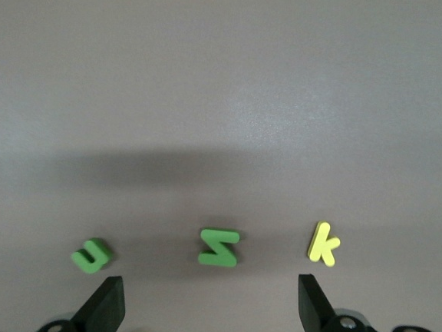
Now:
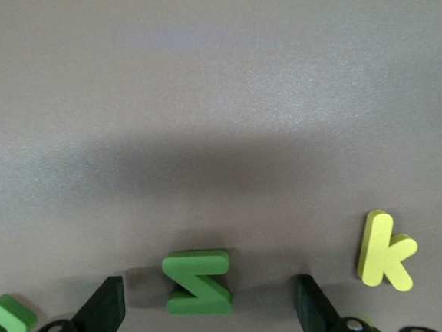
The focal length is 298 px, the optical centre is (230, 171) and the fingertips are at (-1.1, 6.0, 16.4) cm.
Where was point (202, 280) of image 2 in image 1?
[222, 245]
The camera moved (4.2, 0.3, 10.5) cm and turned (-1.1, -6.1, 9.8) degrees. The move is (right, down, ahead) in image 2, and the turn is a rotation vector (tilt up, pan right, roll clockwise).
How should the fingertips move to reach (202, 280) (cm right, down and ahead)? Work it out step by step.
Same point in image 1: (222, 245)
Lens distortion: small
Corrected for the turn = (222, 245) rotated by (1.1, 6.1, -9.8) degrees = (266, 237)
Parallax in x = 266 - 202 = 64 px
Pixels from centre = 266 - 230 = 36 px
Depth = (focal length * move right - pixels from centre * move ahead) / parallax = (298 * 4.2 - 36 * 10.5) / 64 = (1251.6 - 378) / 64 = 873.6 / 64 = 13.7 cm
Right of the camera = (x - centre x) * depth / focal length = (202 - 230) * 13.7 / 298 = -1.3 cm
Down from the camera = (y - centre y) * depth / focal length = (280 - 171) * 13.7 / 298 = 5.0 cm
Offset = (right, down, depth) - fingertips = (-1.3, 5.0, 13.7) - (-1.1, 6.0, 16.4) = (-0.2, -1.0, -2.7) cm
Between the fingers? maybe
